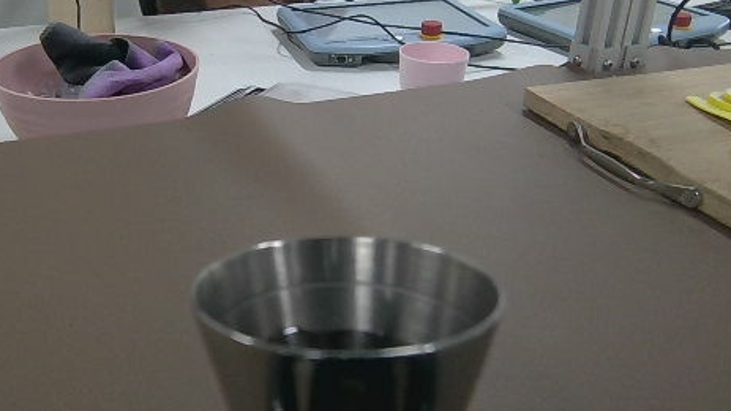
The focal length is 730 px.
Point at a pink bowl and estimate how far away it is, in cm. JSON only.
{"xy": [22, 75], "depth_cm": 72.8}
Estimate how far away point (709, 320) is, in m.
0.35
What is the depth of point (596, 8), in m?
0.64
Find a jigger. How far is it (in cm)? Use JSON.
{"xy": [335, 307], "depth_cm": 19.7}
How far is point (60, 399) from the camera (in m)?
0.30
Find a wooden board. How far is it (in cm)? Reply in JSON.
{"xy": [640, 119], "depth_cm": 53.3}
